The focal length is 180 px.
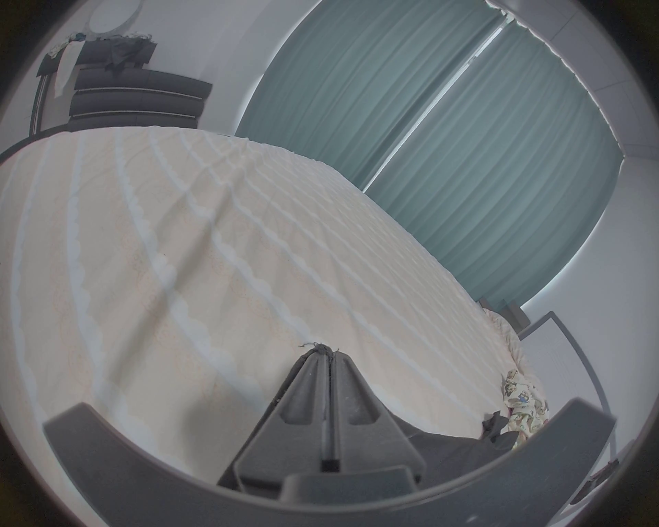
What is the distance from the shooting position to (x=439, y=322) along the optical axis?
38.5 cm

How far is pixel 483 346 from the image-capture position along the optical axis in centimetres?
49.6

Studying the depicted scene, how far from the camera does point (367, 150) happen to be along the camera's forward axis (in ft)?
4.03

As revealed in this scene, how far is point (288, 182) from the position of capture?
43.6 centimetres

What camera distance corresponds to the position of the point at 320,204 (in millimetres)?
447

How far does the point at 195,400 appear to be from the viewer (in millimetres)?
81

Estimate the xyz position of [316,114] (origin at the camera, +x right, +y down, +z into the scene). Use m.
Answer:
(-0.099, -1.268, 1.238)

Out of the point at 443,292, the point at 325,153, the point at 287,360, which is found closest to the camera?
the point at 287,360

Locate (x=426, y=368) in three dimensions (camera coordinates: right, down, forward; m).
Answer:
(0.156, 0.167, 0.237)

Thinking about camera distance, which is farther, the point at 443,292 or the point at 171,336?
the point at 443,292

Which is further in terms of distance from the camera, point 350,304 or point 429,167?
point 429,167

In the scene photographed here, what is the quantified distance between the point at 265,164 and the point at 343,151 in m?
1.11

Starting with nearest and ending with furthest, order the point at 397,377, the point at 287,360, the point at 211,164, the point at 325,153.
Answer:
the point at 287,360 → the point at 397,377 → the point at 211,164 → the point at 325,153

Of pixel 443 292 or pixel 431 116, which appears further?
pixel 431 116

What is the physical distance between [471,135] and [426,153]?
0.39 meters

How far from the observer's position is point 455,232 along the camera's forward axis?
1.20 metres

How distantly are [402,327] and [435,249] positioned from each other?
128.9 centimetres

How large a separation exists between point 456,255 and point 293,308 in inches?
60.23

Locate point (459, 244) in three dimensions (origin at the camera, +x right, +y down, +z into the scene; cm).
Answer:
(104.1, -15.2, 122.2)

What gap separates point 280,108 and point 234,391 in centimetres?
200.7

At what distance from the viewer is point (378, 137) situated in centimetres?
115.9

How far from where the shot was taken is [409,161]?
1.15 m

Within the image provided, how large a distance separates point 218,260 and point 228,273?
0.060 ft
